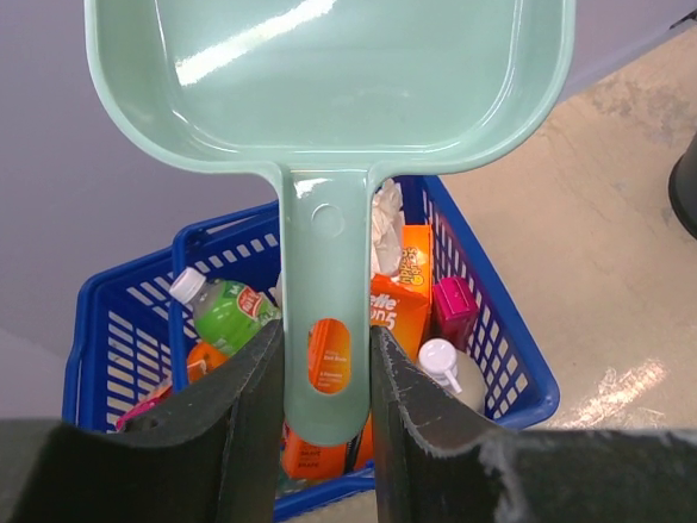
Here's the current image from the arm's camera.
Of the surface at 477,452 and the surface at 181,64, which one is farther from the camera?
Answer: surface at 181,64
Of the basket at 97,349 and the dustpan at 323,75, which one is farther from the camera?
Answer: basket
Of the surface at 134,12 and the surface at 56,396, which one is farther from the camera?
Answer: surface at 56,396
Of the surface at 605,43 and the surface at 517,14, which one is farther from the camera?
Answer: surface at 605,43
